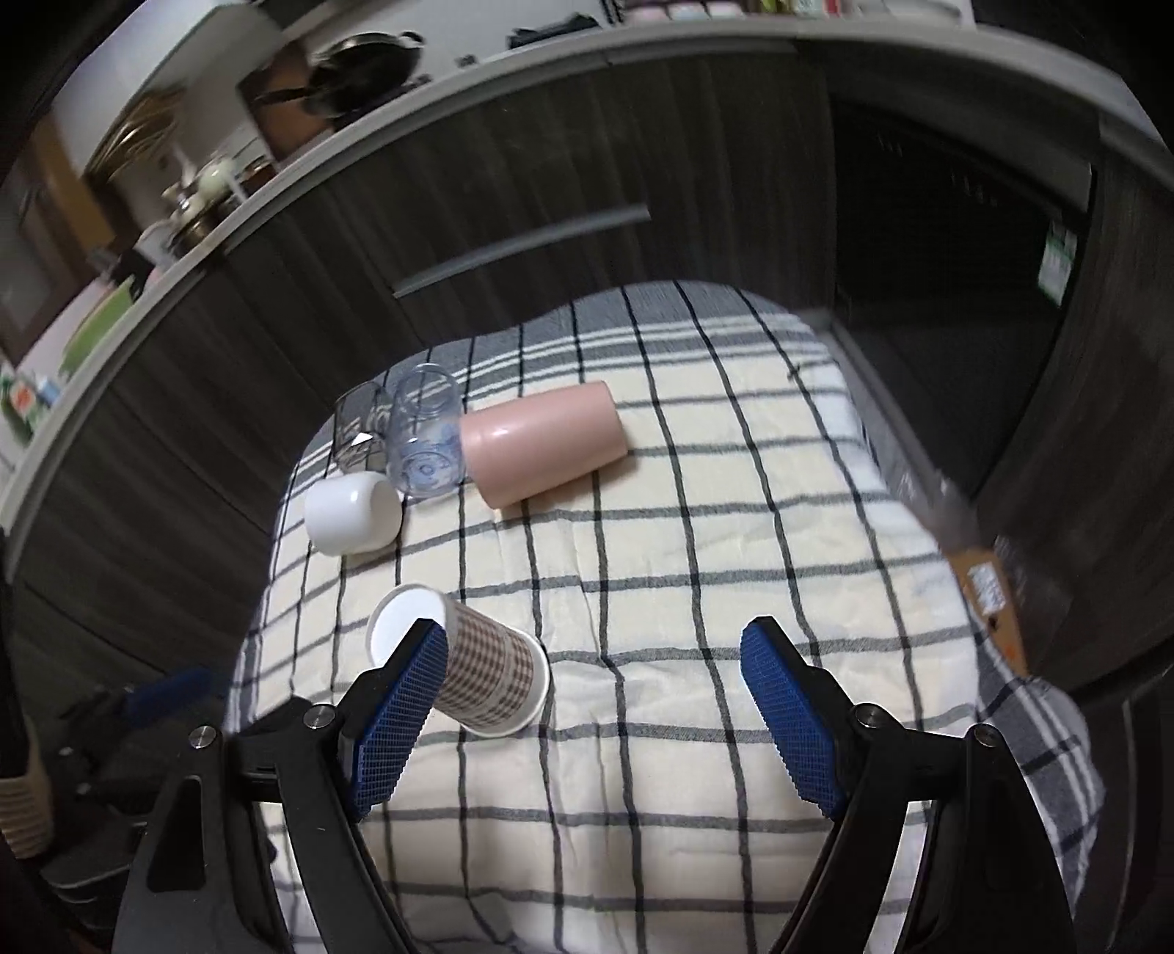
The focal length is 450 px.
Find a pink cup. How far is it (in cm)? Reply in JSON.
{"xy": [527, 445], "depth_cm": 29.3}
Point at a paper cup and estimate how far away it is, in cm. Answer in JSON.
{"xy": [495, 687], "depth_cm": 21.4}
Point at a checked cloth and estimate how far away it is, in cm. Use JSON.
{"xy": [642, 820], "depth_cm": 19.5}
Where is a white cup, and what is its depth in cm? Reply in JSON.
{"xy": [352, 511], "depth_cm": 30.9}
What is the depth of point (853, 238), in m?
0.68
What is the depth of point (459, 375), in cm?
46.4
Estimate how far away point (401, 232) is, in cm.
75.4
